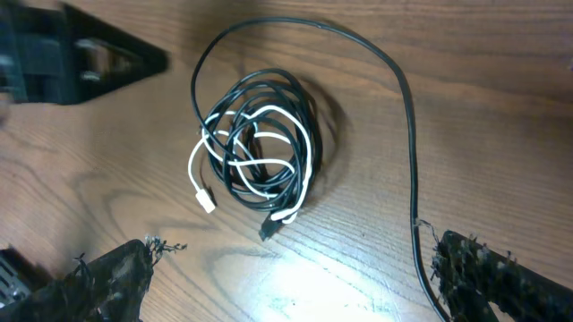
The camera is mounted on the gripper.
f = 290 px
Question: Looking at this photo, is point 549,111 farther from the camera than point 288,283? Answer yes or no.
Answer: No.

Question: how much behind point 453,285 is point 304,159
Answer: 17.6 cm.

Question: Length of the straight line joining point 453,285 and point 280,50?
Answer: 29.2 cm.

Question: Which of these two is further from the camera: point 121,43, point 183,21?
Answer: Point 183,21.

